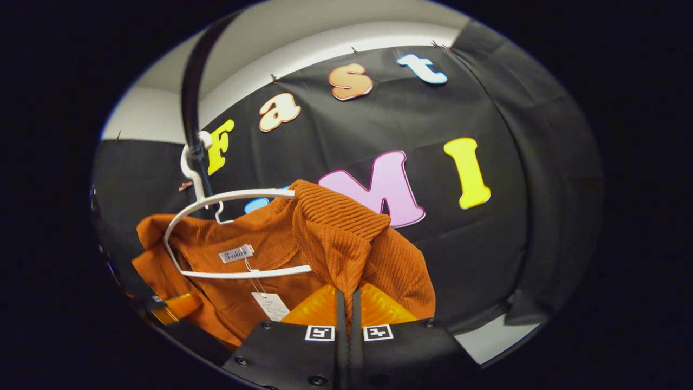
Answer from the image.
Point 247,123 has a depth from the camera of seventy-three centimetres.
Point 220,240 has a depth from the camera of fifteen centimetres.
Point 261,153 has a depth from the camera of seventy-one centimetres.
Point 370,122 has a depth from the camera of sixty-two centimetres.
Point 466,173 has a depth from the camera of fifty-three centimetres.
Point 293,274 has a depth from the camera of thirteen centimetres.
